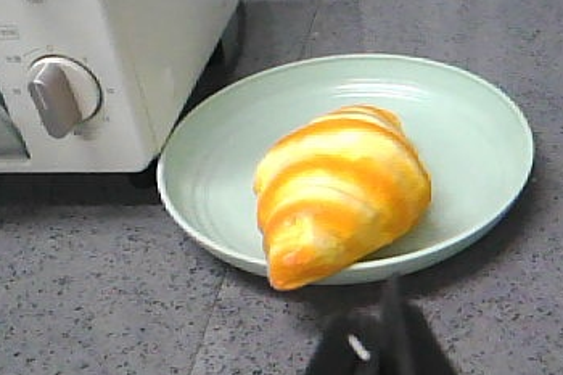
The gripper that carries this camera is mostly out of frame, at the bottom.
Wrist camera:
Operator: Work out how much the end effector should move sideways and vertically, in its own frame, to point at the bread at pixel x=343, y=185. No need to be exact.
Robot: 13 millimeters left and 60 millimeters down
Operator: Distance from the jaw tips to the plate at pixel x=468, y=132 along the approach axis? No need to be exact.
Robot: Approx. 327 millimeters
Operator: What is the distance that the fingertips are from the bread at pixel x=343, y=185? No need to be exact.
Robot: Approx. 222 millimeters
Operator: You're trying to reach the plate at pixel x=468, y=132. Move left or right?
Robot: Right
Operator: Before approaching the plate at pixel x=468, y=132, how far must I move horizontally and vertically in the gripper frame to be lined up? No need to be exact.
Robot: 55 millimeters right and 74 millimeters down
